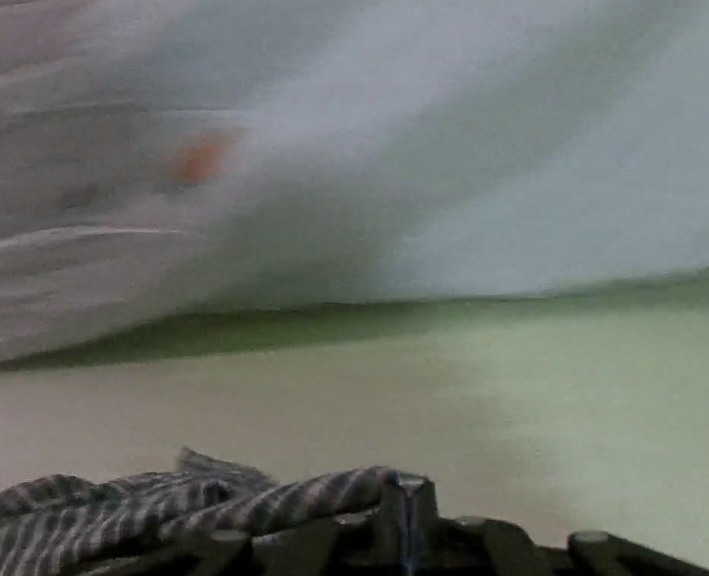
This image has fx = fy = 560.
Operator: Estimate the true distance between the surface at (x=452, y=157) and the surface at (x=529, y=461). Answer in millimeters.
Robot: 240
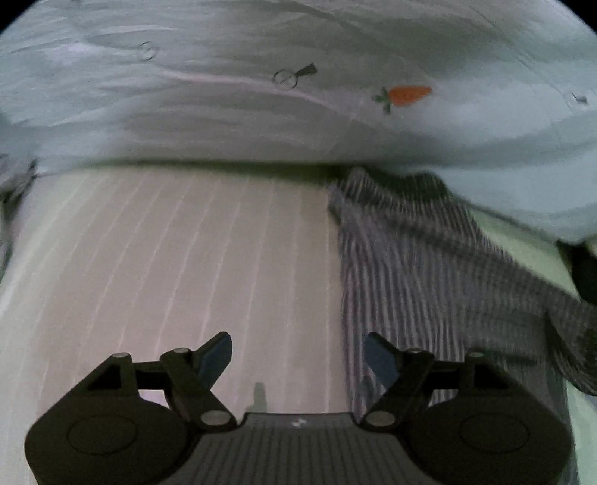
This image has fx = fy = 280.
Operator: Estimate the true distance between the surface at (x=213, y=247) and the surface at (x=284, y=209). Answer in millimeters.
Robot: 112
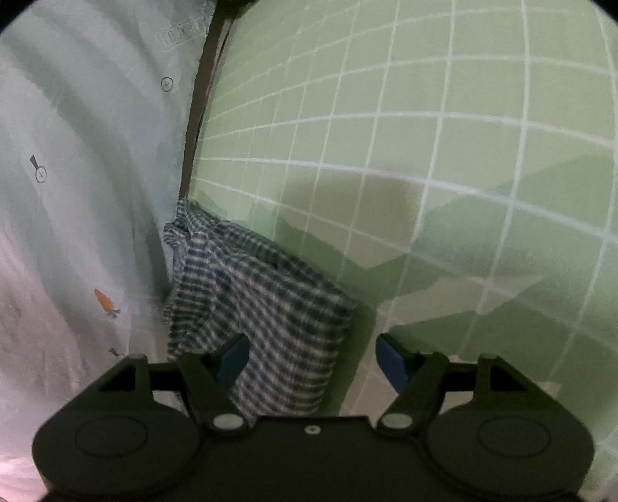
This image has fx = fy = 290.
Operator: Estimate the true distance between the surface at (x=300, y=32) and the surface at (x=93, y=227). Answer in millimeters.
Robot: 439
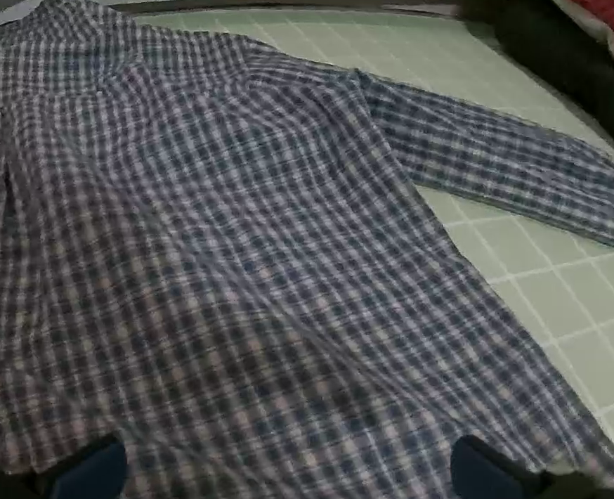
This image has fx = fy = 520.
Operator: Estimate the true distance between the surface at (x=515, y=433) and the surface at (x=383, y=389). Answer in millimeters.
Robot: 66
